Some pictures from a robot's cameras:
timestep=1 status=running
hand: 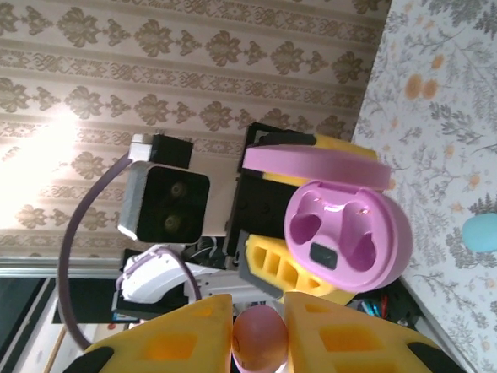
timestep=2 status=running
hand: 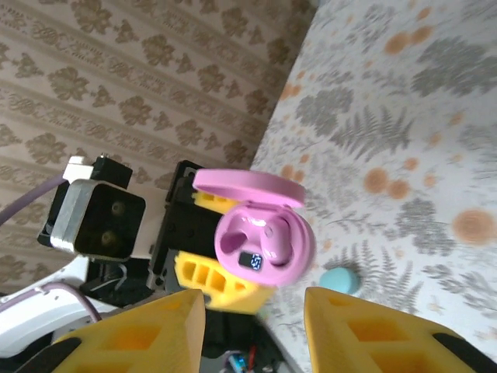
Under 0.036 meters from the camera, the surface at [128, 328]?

No.

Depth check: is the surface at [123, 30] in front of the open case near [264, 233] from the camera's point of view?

No.

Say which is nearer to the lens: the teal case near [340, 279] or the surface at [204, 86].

The teal case near [340, 279].

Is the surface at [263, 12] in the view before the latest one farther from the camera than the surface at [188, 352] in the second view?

Yes.

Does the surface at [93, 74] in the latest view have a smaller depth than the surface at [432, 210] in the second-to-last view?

No.

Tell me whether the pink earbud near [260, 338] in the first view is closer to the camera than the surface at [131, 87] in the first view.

Yes.

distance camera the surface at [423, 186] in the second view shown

Around 0.405 meters.

